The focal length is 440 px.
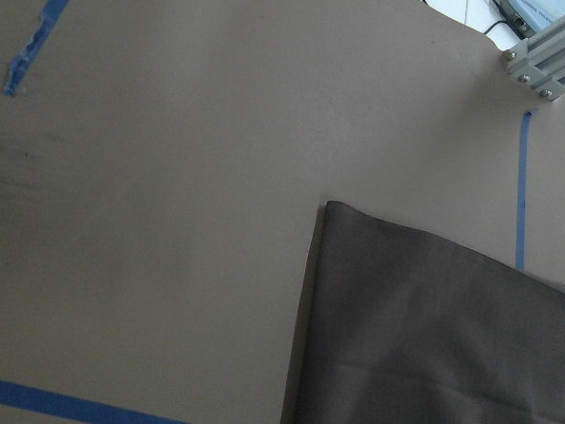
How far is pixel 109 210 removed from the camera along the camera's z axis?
0.250 meters

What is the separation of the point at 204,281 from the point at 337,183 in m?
0.121

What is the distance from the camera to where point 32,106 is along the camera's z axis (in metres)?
0.248

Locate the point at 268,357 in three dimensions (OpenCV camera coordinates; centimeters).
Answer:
(-0.8, 8.8, 26.5)

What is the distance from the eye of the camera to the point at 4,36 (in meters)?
0.252

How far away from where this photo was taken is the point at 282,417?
259 mm

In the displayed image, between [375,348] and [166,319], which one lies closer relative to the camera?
[166,319]

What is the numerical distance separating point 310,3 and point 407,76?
4.06 inches

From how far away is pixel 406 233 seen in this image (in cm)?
33.6

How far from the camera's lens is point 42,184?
239 mm

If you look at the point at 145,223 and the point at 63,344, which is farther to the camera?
the point at 145,223

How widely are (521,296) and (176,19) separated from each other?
0.347 metres

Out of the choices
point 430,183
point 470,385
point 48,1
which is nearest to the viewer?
point 48,1

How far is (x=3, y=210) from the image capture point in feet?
0.749

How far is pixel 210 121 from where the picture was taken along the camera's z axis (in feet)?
0.958

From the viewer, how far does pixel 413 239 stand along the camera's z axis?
337mm

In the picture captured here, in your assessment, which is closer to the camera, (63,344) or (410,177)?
(63,344)

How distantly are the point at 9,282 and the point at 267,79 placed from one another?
20.8 centimetres

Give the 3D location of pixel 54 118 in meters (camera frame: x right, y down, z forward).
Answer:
(-0.129, -0.053, 0.251)

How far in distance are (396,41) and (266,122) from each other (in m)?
0.162

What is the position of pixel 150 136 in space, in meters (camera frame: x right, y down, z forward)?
(-0.081, -0.046, 0.272)

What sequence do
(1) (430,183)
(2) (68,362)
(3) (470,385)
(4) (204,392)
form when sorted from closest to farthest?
(2) (68,362) → (4) (204,392) → (3) (470,385) → (1) (430,183)

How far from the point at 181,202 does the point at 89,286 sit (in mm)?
70
